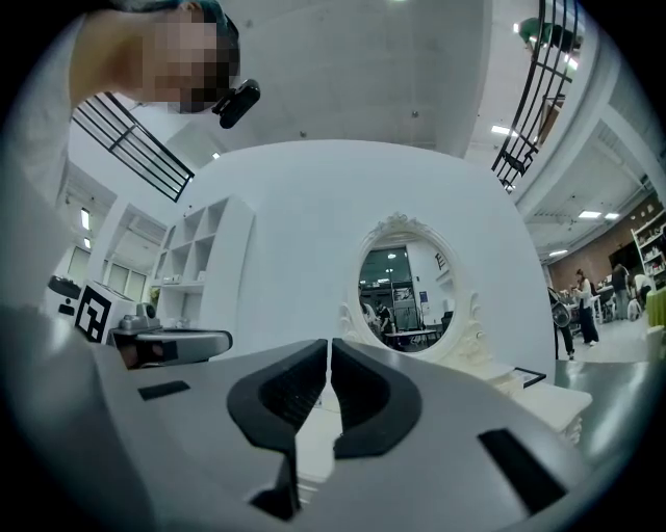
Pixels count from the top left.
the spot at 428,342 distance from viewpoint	580 mm
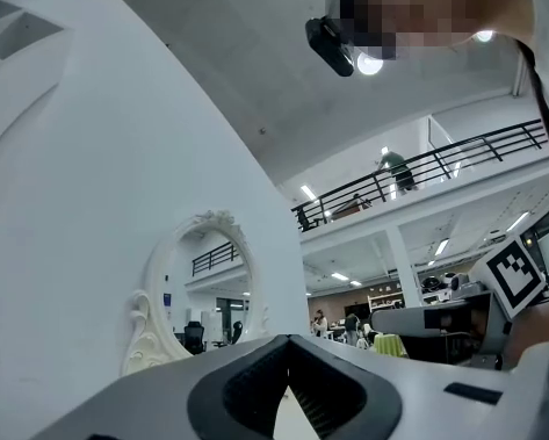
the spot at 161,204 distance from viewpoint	601 mm
